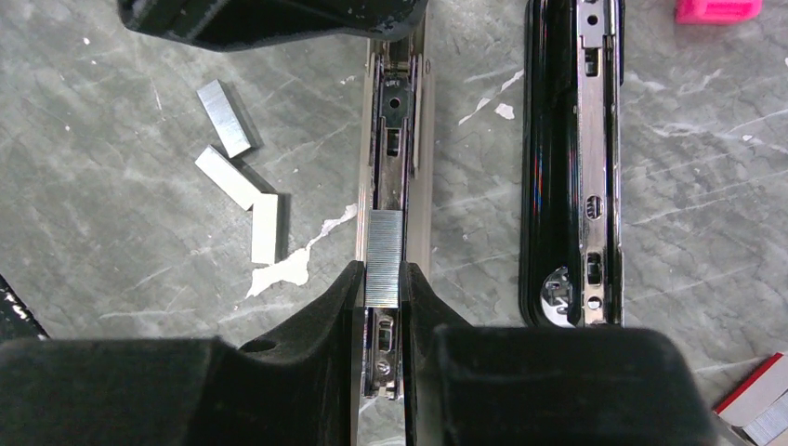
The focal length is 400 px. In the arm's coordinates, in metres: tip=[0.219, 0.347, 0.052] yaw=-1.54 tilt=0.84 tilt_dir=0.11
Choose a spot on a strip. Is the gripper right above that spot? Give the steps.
Strip: pixel (212, 163)
Spot straight below the gripper: (385, 271)
Offset right in the image ~ -0.088 m
Offset up in the image ~ 0.045 m
Image right, in the arm's axes = (cos(yaw), sin(yaw)) = (cos(-1.54), sin(-1.54)) = (0.031, -1.000)
Image up, in the arm's axes = (-sin(yaw), cos(yaw)) = (1.000, 0.031)
Move = offset right * image right + offset up * image up = -0.088 * (0.031, -1.000) + 0.045 * (1.000, 0.031) = (0.042, 0.089) m
Target = tip + move = (0.219, 0.347) + (0.042, 0.089) = (0.261, 0.436) m
Length of the move = sqrt(0.042**2 + 0.089**2) = 0.098 m
Lined up (within 0.02 m)? 0.098 >= 0.02, so no
